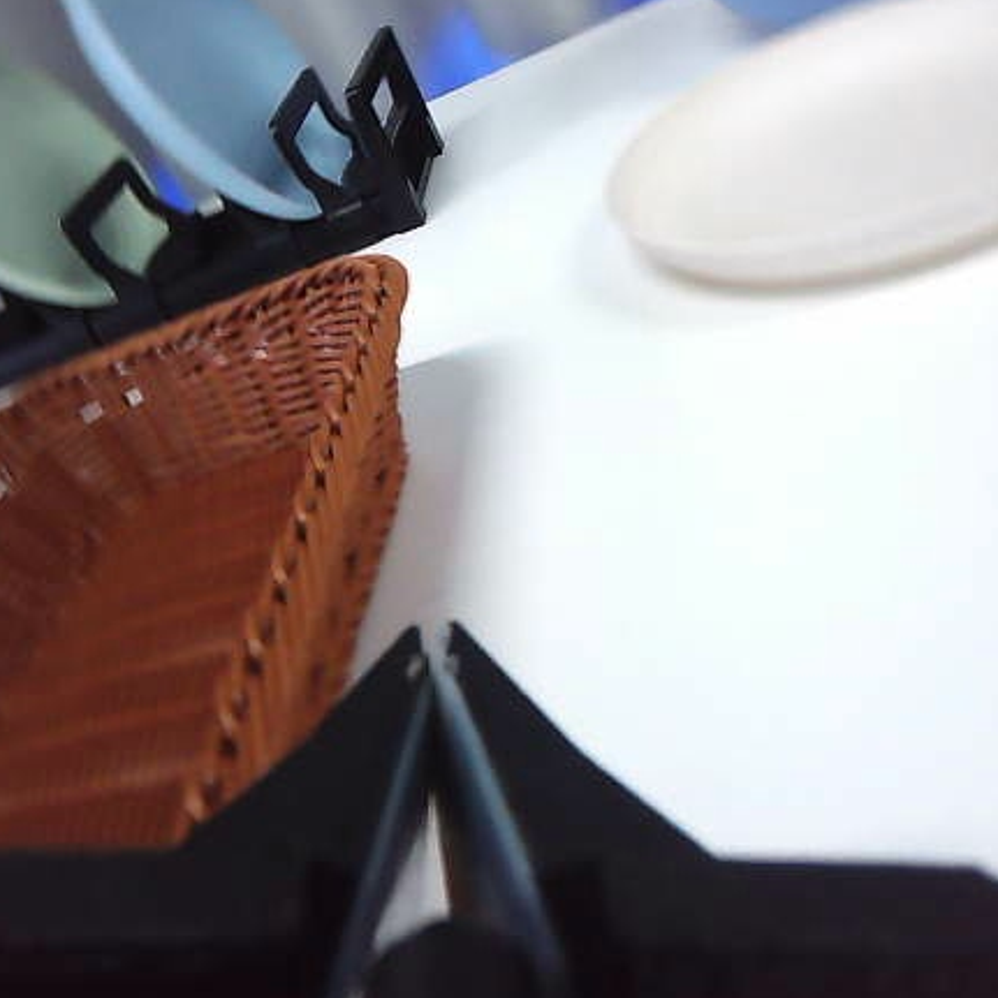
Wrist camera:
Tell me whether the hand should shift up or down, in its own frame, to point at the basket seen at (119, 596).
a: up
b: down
b: down
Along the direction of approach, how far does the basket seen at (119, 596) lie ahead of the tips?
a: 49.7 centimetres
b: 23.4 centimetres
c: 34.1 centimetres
b: 23.4 centimetres
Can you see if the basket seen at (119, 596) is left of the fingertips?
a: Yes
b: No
a: Yes
